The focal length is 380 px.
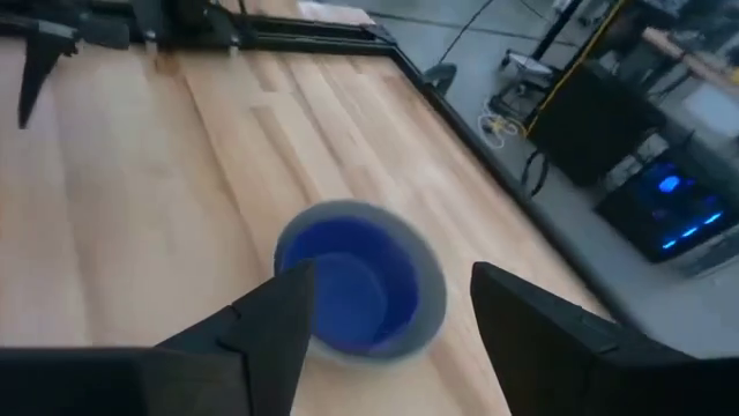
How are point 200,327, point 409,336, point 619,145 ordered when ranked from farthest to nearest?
point 619,145, point 409,336, point 200,327

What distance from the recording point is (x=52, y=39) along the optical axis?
0.924ft

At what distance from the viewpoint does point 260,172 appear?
1.436ft

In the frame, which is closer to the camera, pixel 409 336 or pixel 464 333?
pixel 409 336

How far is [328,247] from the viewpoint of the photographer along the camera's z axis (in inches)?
14.64

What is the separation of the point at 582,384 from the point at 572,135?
2.96 m

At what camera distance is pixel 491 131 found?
2.92 m

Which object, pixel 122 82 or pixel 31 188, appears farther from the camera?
pixel 122 82

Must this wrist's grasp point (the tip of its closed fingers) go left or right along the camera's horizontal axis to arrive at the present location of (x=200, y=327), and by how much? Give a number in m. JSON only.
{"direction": "left", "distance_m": 0.040}

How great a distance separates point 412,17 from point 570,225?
2699mm

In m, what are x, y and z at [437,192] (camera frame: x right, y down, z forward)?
(0.098, -0.025, 0.532)

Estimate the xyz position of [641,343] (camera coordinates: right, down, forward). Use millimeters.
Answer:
(45, 22, 62)

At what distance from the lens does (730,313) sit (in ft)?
7.71

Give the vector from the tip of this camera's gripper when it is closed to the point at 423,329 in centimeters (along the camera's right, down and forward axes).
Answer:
(3.7, 8.4, 21.2)

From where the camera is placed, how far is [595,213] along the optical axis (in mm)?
2563

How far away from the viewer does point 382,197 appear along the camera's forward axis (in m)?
0.49

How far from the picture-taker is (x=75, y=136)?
15.06 inches

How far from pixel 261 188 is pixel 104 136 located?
171 mm

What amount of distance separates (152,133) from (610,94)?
2731 mm

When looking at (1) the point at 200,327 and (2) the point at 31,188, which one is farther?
(2) the point at 31,188

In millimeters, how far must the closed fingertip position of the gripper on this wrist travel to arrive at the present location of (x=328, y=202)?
260

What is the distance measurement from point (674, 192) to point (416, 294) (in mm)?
2708

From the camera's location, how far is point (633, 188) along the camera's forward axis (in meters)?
2.45

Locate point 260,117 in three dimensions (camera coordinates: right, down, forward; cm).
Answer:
(-14.4, -12.4, 50.2)

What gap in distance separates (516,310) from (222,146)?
16.86 inches

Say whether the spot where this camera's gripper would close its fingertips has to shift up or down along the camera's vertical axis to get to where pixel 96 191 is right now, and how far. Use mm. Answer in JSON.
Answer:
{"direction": "up", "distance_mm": 36}

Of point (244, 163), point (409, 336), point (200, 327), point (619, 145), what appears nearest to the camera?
point (200, 327)
